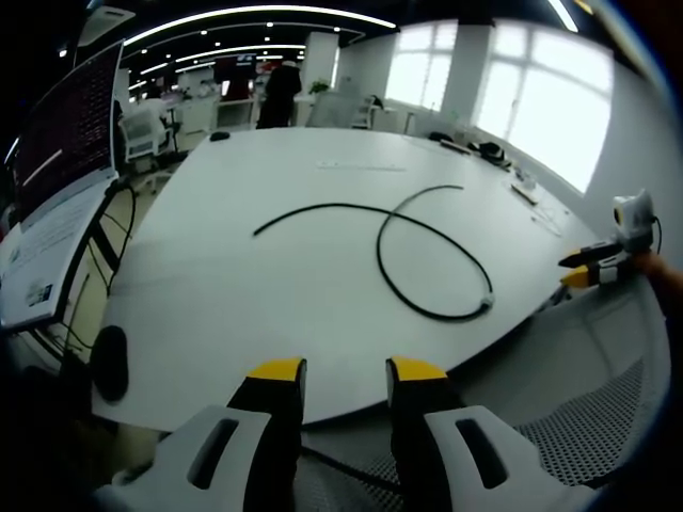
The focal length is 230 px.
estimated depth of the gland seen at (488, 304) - 0.293m
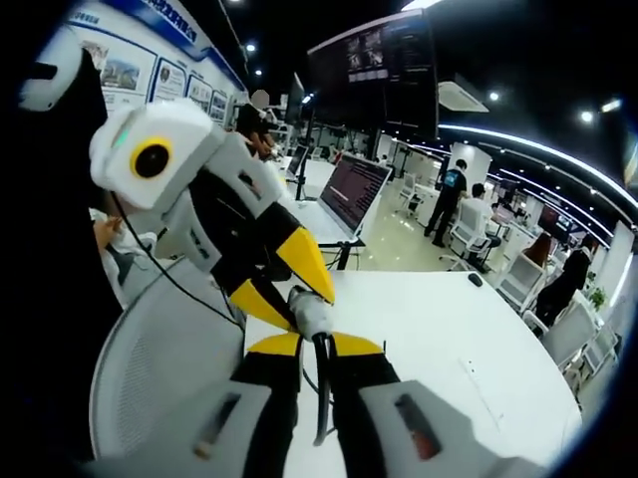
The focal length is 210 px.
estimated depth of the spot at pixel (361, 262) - 2.345m
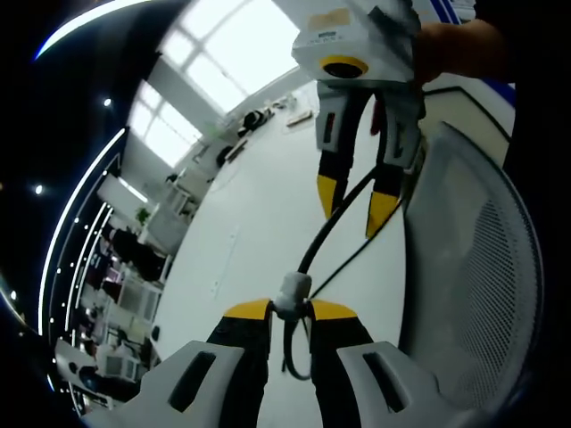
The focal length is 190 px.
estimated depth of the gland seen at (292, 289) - 0.116m
